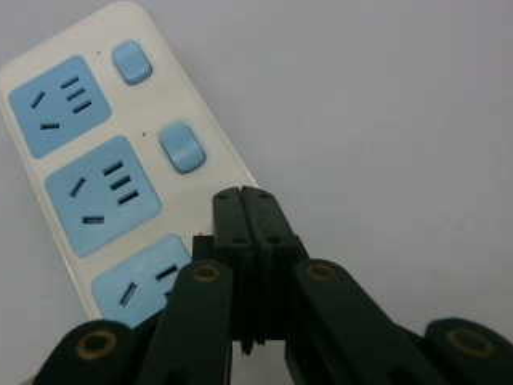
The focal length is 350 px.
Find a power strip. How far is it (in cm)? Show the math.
Pixel: (129, 156)
Opposite edges: (44, 210), (210, 116)
Span in pixels = sqrt((210 - 44)^2 + (210 - 116)^2) = 191 px
Actual span: about 6.9 cm
Depth = focal length * actual span / span in pixels = 350 * 6.9 / 191 = 12.6 cm
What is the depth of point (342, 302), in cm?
6.2
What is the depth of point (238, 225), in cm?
8.4
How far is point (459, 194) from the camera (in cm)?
13.7
